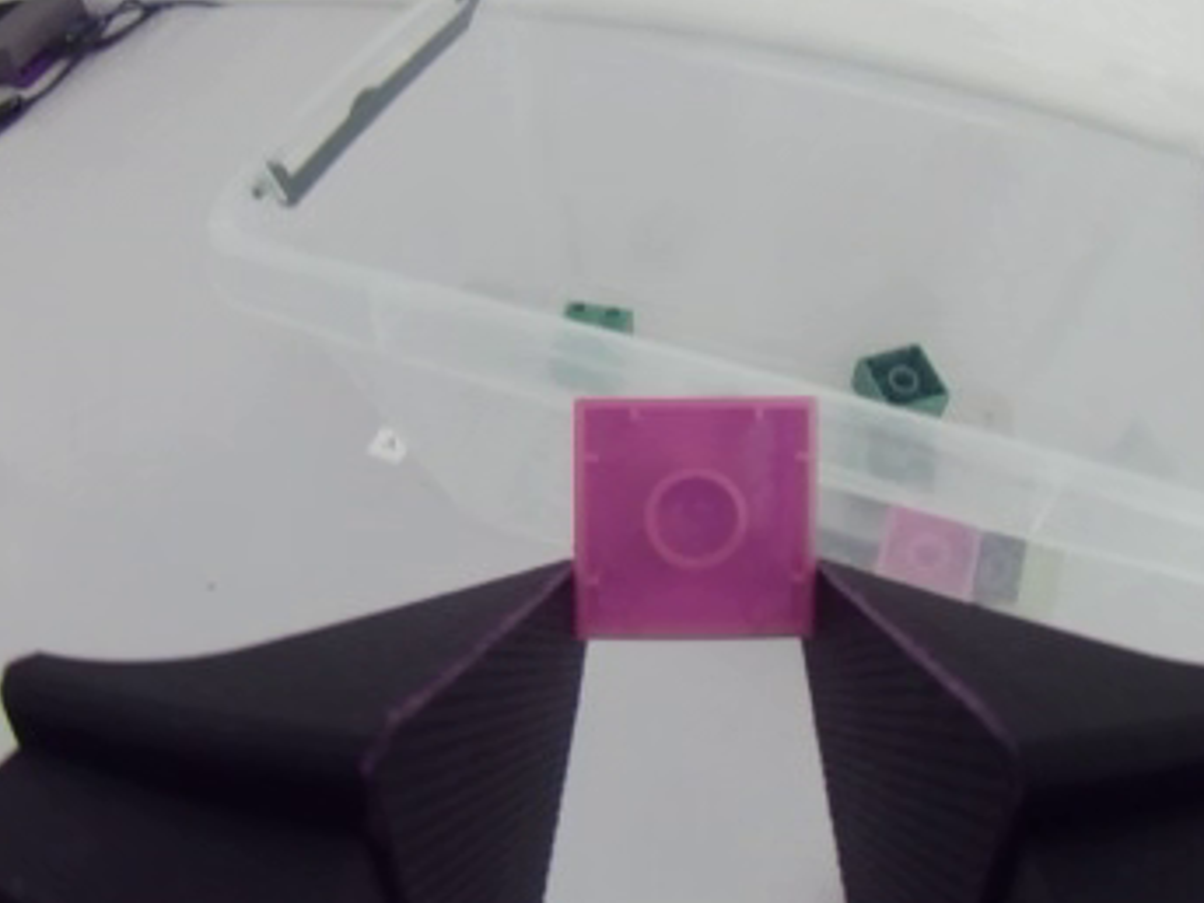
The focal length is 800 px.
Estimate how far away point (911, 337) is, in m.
0.374
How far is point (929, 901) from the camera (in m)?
0.051
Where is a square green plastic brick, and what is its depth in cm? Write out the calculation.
Pixel: (897, 376)
Edges: (856, 364), (944, 386)
Apparent size = sqrt((944 - 856)**2 + (386 - 364)**2) = 91 px
Real size ~ 4.1 cm
Distance = focal length * real size / apparent size = 800 * 4.1 / 91 = 36.0 cm
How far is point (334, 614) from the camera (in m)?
0.289
